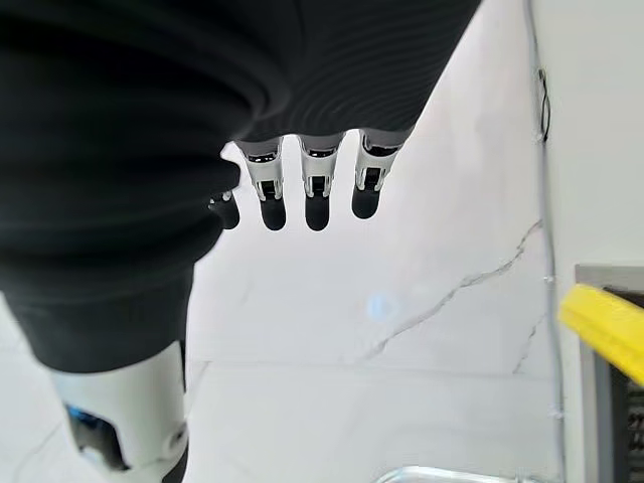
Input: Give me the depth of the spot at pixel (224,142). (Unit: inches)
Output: 2.6 inches.
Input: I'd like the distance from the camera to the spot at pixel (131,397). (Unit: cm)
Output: 6.7 centimetres.
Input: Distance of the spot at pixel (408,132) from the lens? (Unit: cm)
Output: 10.6 centimetres.
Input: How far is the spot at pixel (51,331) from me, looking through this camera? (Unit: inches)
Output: 2.3 inches.
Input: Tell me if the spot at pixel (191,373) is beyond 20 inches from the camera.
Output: Yes.
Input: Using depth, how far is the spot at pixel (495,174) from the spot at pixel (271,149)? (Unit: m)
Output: 0.509 metres.
